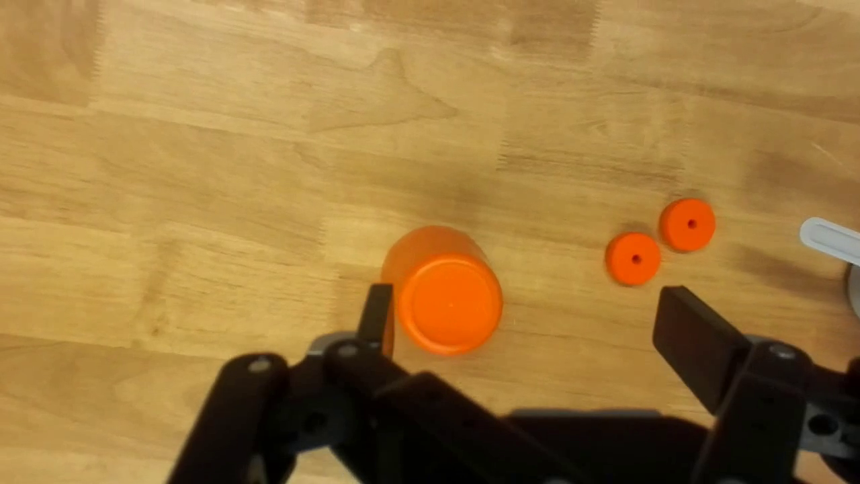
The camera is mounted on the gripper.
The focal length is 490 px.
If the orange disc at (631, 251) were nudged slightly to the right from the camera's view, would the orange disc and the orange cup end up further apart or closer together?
Further apart
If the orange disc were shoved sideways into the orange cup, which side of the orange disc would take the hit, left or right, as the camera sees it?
Left
